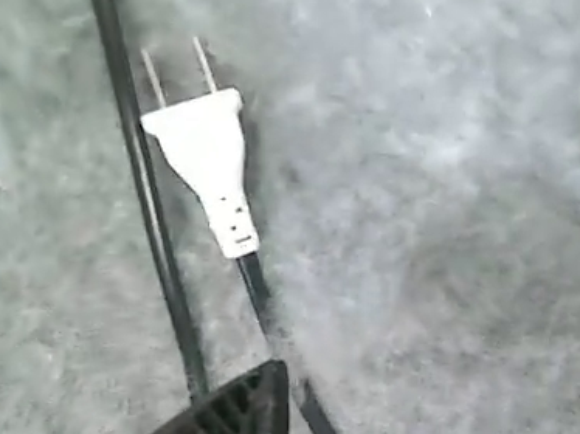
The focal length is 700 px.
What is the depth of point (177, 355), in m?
0.181
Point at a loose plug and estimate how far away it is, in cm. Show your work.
Location: (207, 140)
Opposite edges: (164, 155), (244, 145)
Size in the image = √((244 − 164)² + (155 − 145)²) = 81 px
Real size ≈ 1.9 cm
Depth = focal length × real size / size in the image = 700 × 1.9 / 81 = 16.4 cm
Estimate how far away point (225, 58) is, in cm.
17.3
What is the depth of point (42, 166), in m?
0.172
